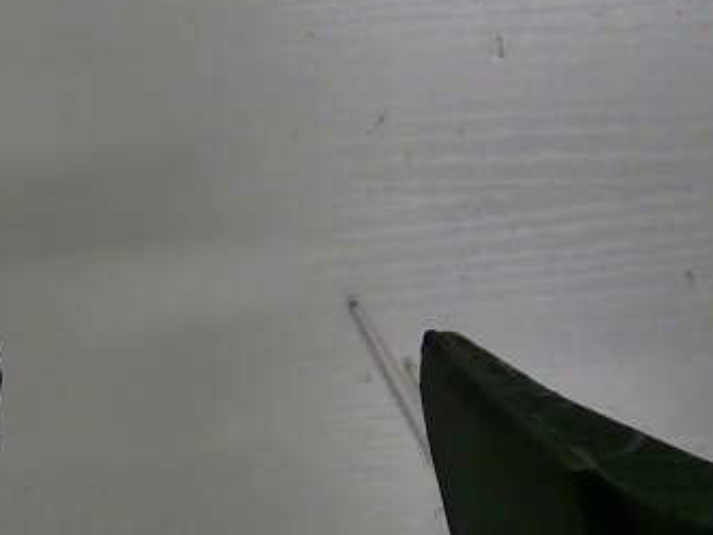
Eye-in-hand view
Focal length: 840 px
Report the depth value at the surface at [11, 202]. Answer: about 21 centimeters
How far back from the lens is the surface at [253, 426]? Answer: about 23 centimeters
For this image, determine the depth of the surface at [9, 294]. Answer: about 21 centimeters
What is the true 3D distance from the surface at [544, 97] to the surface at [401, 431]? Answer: about 10 centimeters
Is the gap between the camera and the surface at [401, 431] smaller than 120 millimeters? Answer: no
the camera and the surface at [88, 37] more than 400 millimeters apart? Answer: no
